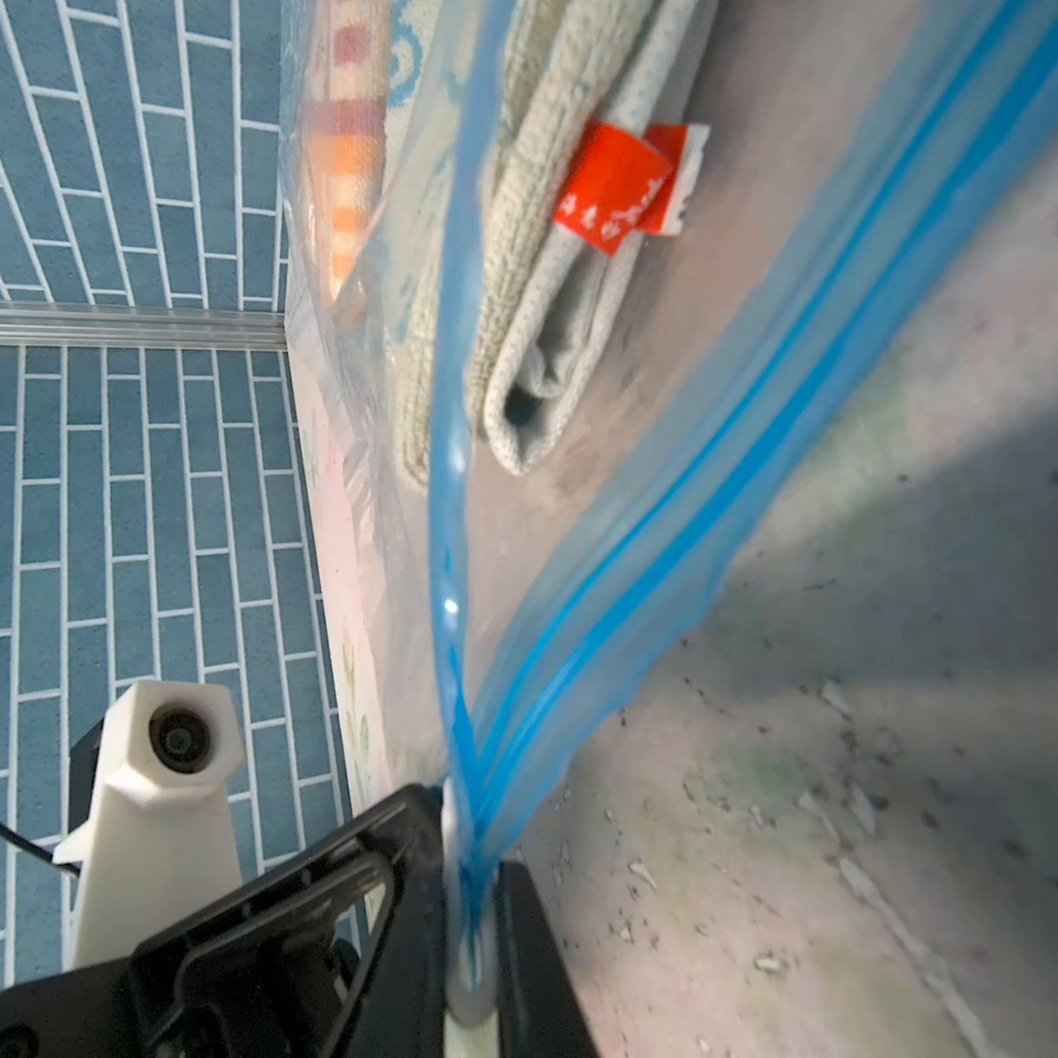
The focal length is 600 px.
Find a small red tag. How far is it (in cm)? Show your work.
Pixel: (618, 174)
Endpoints: (572, 162), (645, 210)
Size in the image = √((645 − 572)² + (210 − 162)²) = 87 px
Actual size ≈ 1.4 cm
Distance from the camera = focal length × actual size / size in the image = 600 × 1.4 / 87 = 9.7 cm
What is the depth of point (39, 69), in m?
0.483
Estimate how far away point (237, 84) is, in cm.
52.4
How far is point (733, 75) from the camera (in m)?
0.100
